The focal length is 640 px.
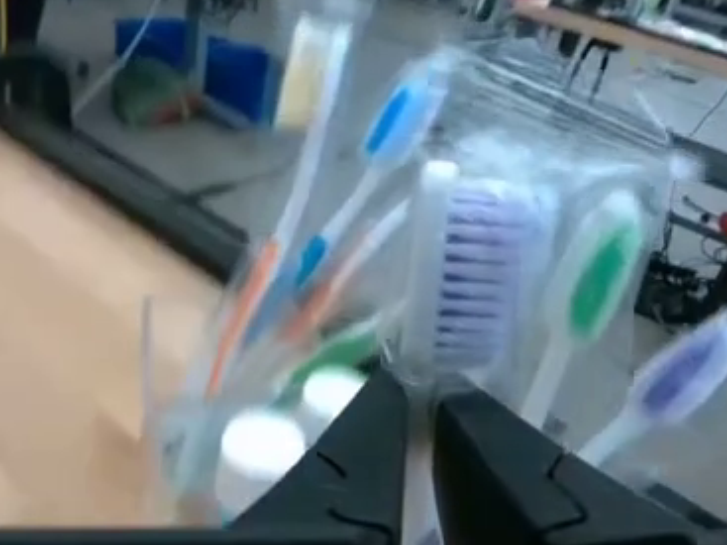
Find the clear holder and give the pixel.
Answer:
[183,454]

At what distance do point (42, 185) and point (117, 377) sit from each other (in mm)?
211

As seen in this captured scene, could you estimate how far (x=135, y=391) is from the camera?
0.993 feet

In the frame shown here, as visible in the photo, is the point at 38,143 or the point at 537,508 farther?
the point at 38,143

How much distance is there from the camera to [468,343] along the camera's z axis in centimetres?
11.2

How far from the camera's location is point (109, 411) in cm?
28.8

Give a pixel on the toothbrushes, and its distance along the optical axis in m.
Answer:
(478, 274), 0.111 m

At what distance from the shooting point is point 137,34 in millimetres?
3084

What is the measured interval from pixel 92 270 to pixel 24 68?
26.9 cm

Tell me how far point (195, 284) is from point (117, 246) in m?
0.060

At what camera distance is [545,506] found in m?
0.062

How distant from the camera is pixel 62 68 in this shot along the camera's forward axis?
1.847 feet

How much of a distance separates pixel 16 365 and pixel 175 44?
319.2 centimetres

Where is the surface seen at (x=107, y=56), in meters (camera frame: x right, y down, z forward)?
(-1.251, -1.056, 3.137)

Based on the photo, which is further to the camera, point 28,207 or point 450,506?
point 28,207

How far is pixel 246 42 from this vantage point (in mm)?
3172

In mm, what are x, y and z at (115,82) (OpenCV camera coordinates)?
(-1118, -857, 2892)

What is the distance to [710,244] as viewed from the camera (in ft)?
7.896

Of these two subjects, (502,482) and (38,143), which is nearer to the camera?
(502,482)
